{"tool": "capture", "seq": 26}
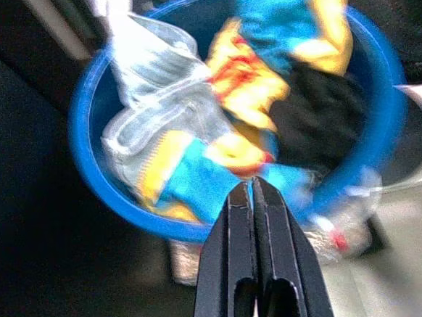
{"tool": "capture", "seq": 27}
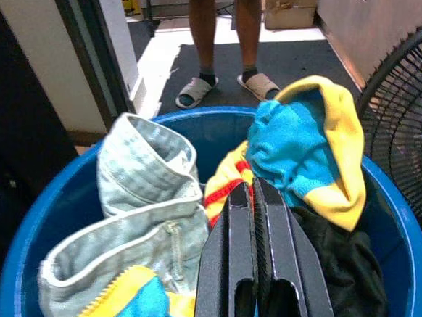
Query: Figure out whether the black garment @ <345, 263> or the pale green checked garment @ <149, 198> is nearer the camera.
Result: The black garment.
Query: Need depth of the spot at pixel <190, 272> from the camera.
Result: 10.5 inches.
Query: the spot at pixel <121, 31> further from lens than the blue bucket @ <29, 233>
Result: Yes.
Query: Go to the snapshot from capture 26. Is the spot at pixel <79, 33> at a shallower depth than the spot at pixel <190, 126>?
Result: No.
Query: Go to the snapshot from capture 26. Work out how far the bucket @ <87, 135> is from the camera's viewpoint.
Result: 12.1 inches.
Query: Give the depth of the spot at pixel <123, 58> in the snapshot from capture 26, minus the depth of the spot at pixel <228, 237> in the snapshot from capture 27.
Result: 10.6 inches.
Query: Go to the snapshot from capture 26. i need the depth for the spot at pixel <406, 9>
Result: 16.8 inches.
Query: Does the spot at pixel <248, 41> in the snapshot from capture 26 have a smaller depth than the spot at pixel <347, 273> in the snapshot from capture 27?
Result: No.
